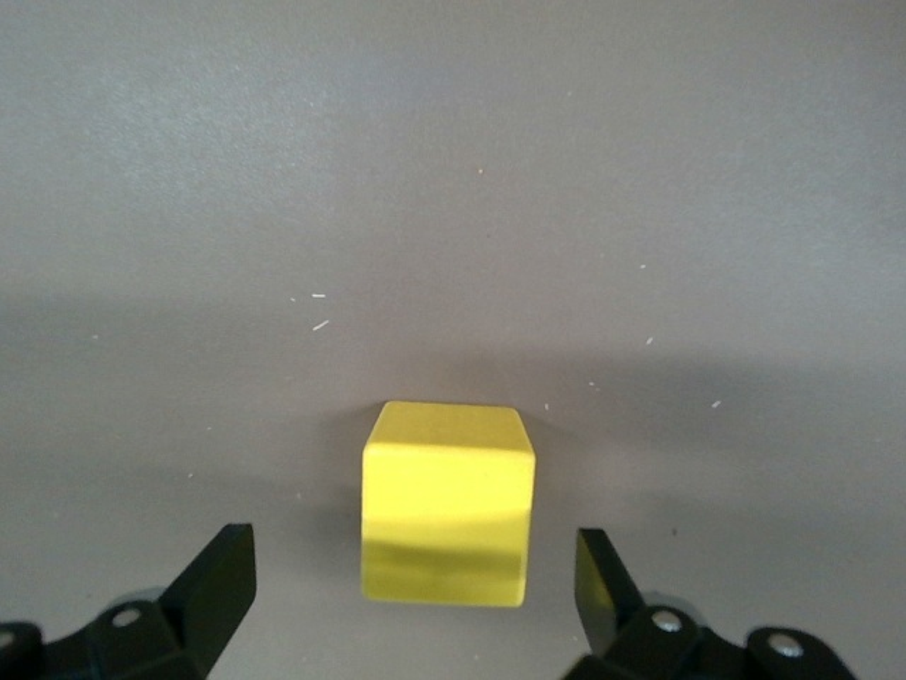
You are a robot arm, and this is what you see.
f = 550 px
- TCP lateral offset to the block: 0.3 inches right
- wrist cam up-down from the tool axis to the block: 0.6 inches up
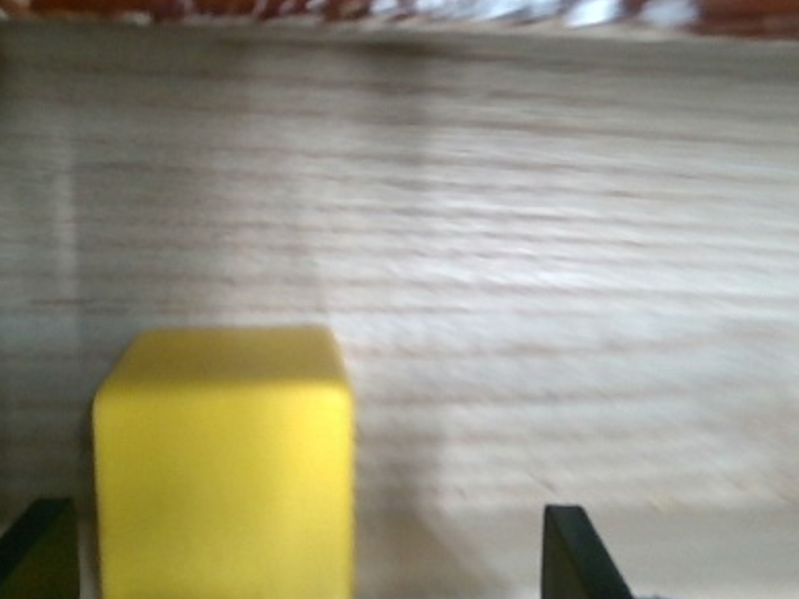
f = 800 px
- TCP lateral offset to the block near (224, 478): 0.7 inches left
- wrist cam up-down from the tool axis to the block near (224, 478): 0.6 inches up
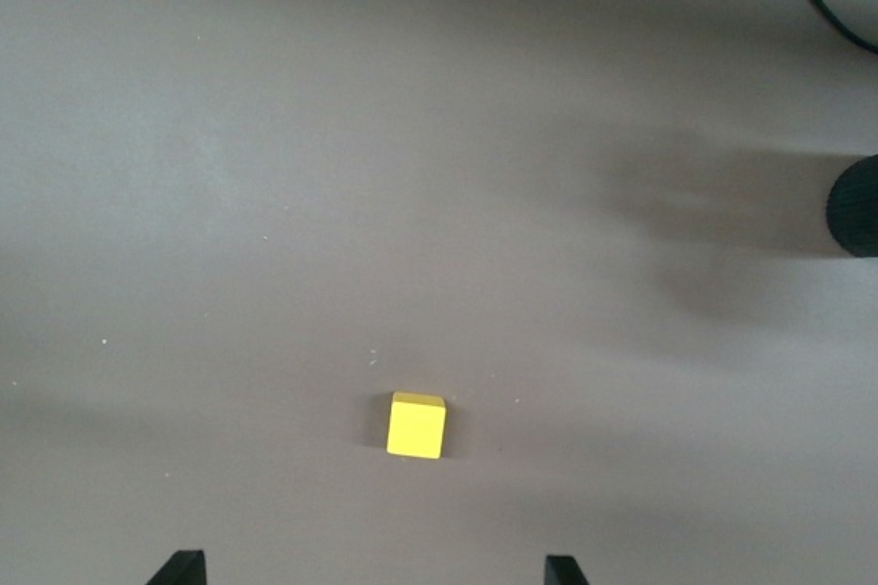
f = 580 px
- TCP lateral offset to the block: 0.6 inches right
